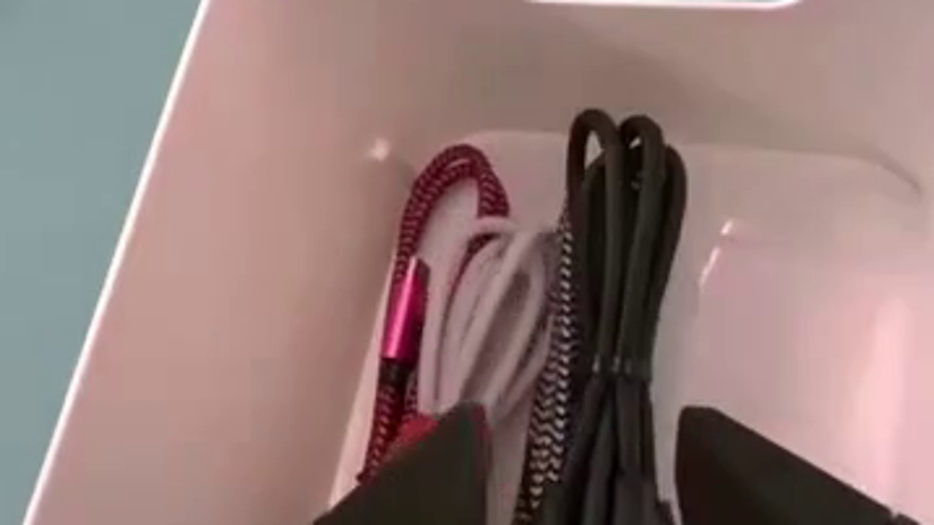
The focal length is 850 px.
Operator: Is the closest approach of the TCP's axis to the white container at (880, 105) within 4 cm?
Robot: nope
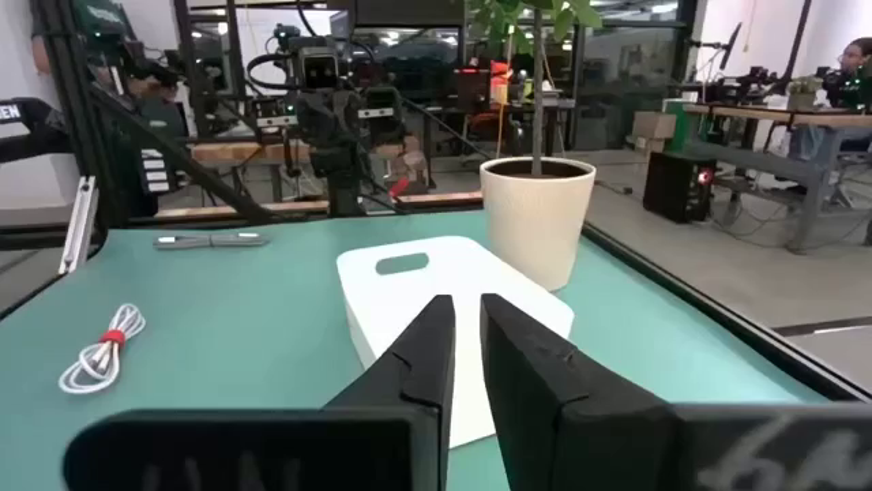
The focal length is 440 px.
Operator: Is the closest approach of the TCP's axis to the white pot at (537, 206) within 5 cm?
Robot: nope
